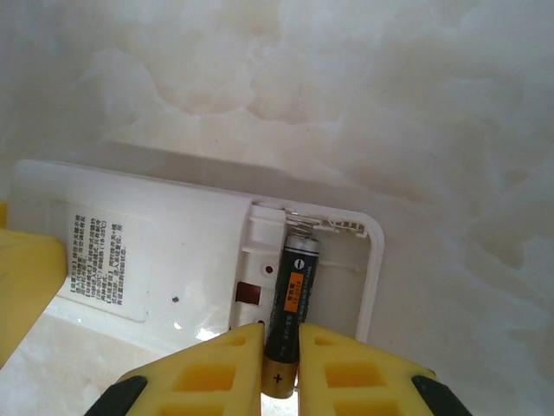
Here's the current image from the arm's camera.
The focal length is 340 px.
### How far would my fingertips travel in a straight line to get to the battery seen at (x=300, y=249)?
~26 mm

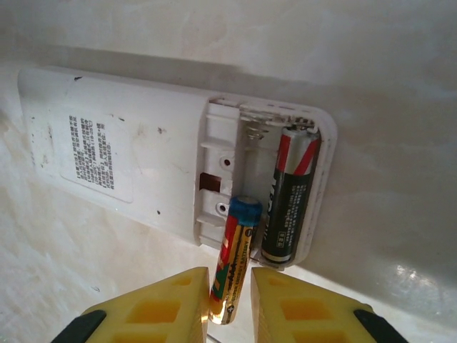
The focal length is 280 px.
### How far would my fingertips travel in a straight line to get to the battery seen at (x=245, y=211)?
~26 mm

